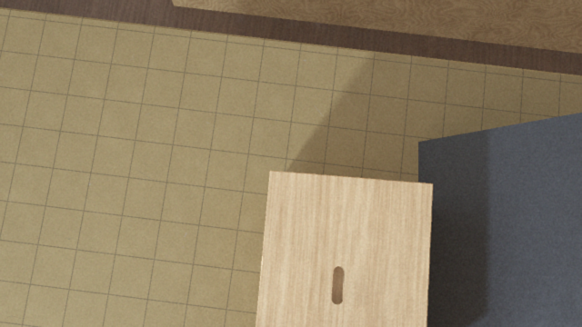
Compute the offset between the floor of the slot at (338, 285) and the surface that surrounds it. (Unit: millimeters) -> 8
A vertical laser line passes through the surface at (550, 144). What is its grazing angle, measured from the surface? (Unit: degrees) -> 40
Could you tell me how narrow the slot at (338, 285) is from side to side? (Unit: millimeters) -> 7
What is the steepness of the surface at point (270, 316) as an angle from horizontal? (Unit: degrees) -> 0
